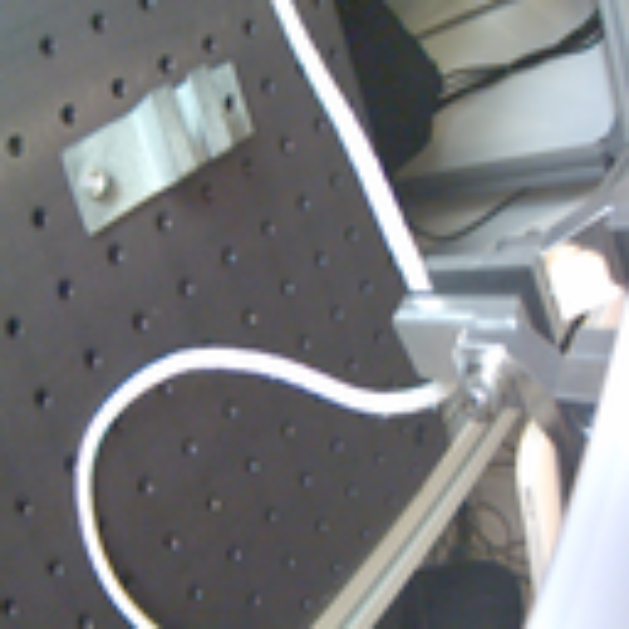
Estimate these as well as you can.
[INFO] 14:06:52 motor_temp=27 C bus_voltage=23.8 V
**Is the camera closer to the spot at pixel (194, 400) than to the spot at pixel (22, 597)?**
no

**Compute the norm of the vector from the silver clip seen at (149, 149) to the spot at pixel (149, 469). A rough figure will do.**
about 108 mm

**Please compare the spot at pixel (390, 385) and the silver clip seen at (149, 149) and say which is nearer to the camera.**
the silver clip seen at (149, 149)

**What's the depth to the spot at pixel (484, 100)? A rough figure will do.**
about 980 mm

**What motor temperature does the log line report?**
The log line reports a motor temperature of 27 C.

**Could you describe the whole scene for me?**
A dark board with a grid of holes fills much of the view, with a bent silver bracket on it at the upper left. A white cable comes down from the top to a grey metal piece on the right, and a white cable also curves out from there in a wide loop to the left. A metal bar runs toward the bottom, and dark wires and a pale surface can be seen in the background on the right.

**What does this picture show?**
It shows a white cable looping over a dark board full of holes, with metal brackets and a metal bar nearby.

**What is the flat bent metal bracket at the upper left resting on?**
It is on the dark board with rows of holes.

